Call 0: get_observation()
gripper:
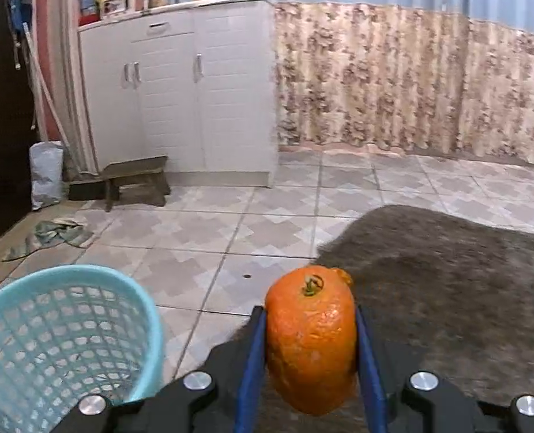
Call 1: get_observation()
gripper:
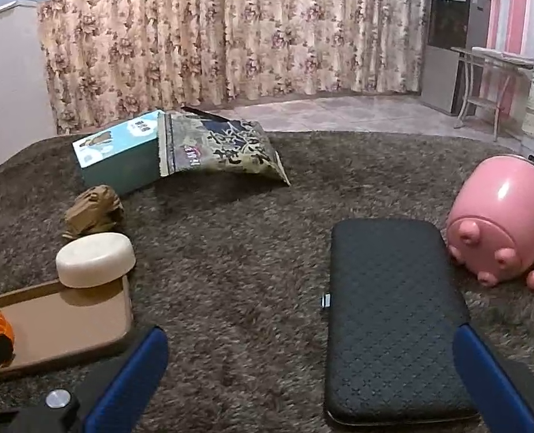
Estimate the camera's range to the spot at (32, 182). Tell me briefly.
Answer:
It's 0.36 m away.
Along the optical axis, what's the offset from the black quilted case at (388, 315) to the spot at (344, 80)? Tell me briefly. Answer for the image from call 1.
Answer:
Estimated 2.36 m.
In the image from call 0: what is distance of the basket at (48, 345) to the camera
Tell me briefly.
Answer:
Somewhere near 0.36 m.
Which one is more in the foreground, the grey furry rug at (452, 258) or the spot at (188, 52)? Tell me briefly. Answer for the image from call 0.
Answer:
The grey furry rug at (452, 258) is the nearer one.
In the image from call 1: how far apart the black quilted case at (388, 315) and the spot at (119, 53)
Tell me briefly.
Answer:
~2.30 m
